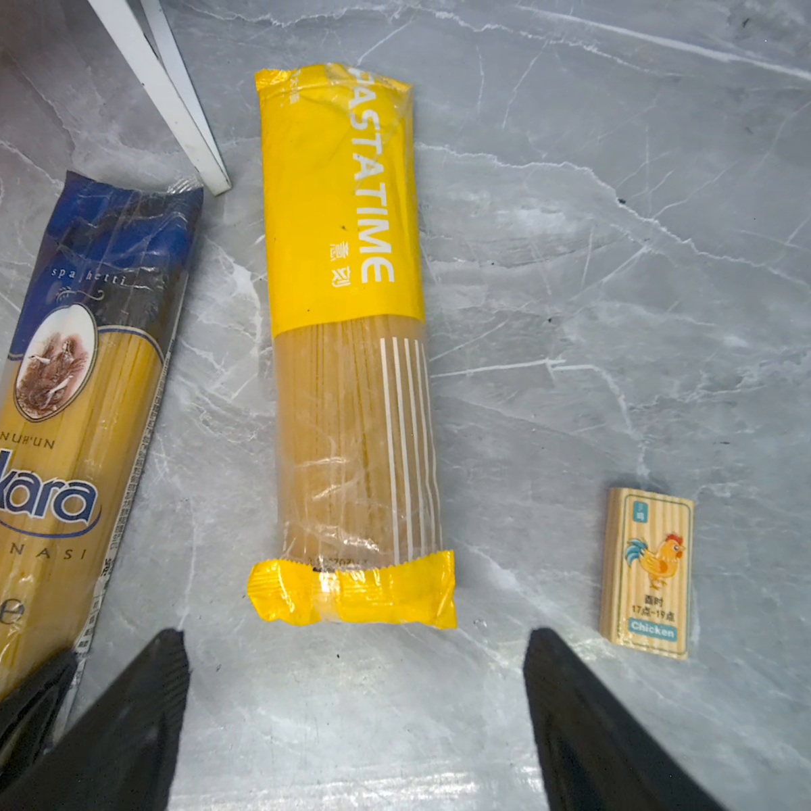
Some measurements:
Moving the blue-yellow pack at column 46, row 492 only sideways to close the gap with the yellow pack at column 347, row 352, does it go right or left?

Right.

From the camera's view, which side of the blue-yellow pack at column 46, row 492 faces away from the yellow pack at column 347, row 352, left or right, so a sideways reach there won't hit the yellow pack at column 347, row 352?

Left.

